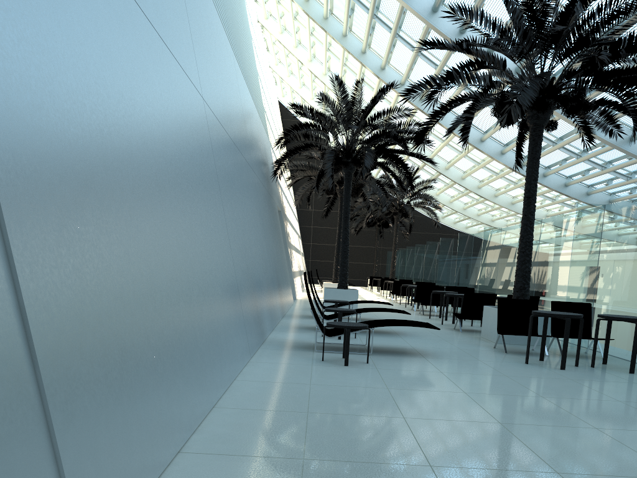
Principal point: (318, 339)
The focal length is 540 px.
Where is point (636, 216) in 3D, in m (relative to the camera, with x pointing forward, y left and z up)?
(8.85, -5.18, 2.02)

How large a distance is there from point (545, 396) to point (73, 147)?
5.04 m

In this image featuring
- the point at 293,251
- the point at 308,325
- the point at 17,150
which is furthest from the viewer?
the point at 293,251

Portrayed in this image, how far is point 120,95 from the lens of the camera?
348cm

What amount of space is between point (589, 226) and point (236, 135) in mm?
6581

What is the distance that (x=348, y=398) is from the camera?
5.20 m

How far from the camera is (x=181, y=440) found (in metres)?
3.57

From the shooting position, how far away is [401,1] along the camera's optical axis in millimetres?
15146

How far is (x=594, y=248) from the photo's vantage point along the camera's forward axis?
391 inches

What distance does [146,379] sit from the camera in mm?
3112

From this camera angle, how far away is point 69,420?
7.12 feet

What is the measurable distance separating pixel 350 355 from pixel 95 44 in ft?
17.6

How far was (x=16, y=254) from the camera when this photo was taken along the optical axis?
6.51 feet

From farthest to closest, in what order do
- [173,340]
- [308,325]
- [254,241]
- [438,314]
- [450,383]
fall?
1. [438,314]
2. [308,325]
3. [254,241]
4. [450,383]
5. [173,340]

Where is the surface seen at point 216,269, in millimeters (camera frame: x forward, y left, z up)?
(5718, 1079, 746)

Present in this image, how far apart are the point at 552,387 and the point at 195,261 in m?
4.26

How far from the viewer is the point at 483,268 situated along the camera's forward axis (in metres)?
15.6

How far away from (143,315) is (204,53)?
5.66 m

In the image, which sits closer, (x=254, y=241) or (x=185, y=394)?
(x=185, y=394)

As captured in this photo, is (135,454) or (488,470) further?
(488,470)

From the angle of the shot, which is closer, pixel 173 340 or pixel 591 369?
pixel 173 340

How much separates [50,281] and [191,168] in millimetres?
3451

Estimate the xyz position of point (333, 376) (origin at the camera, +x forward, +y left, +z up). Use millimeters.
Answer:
(6206, -174, -422)
